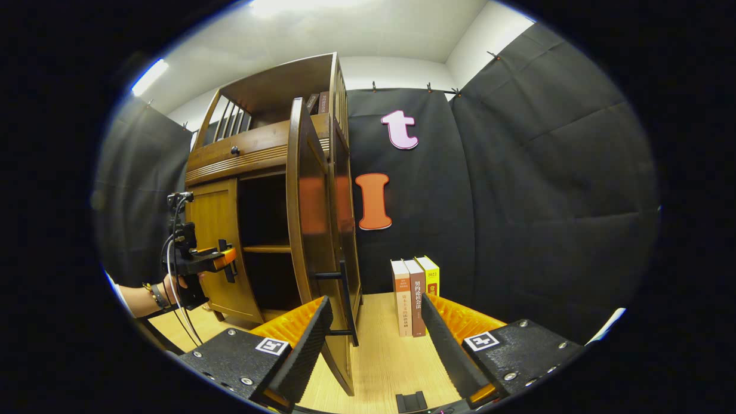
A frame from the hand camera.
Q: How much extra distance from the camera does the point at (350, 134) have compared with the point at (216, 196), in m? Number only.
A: 0.584
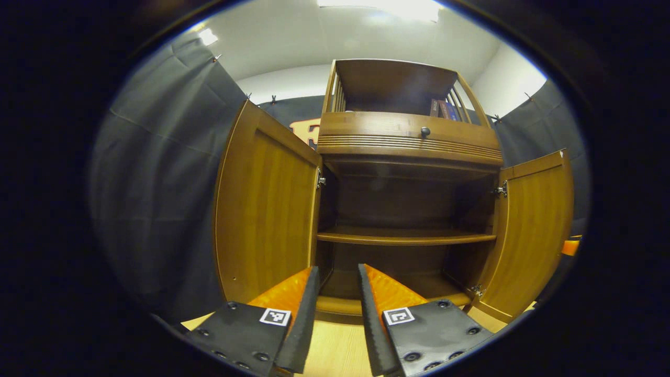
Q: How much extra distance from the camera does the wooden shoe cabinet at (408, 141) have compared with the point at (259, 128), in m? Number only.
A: 0.187
